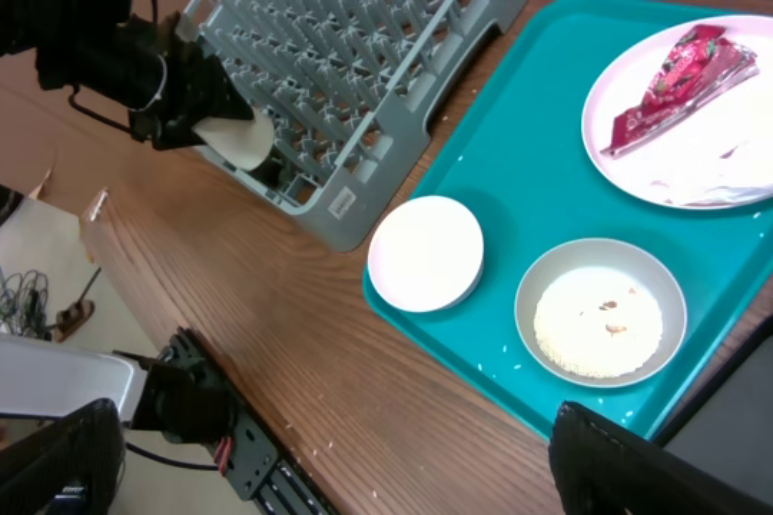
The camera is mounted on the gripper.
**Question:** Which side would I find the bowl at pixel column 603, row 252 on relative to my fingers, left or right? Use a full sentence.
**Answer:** With the gripper as reference, the bowl at pixel column 603, row 252 sits to the right.

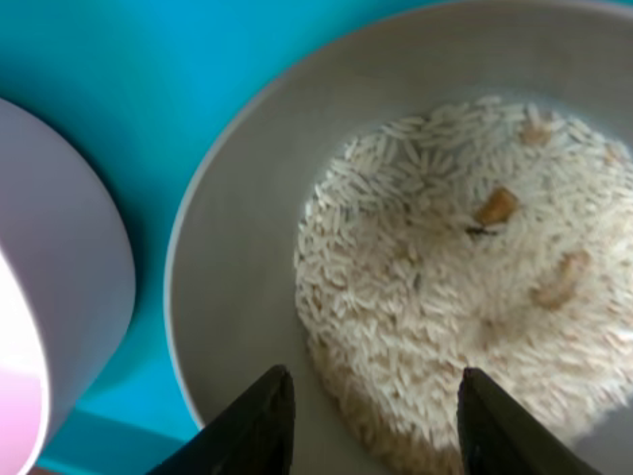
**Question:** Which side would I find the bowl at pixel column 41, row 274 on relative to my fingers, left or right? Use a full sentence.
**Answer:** With the gripper as reference, the bowl at pixel column 41, row 274 sits to the left.

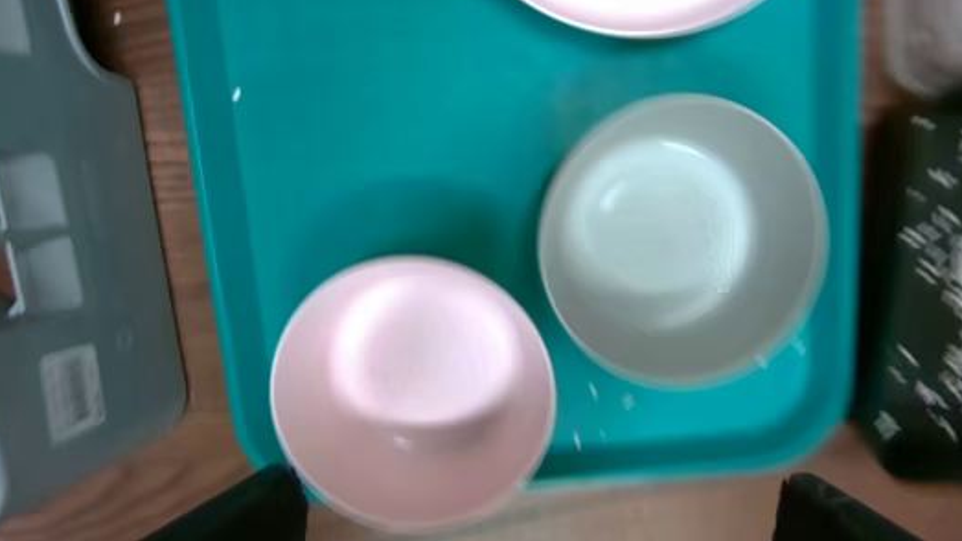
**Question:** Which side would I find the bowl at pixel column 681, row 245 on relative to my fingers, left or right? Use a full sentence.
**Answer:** With the gripper as reference, the bowl at pixel column 681, row 245 sits to the right.

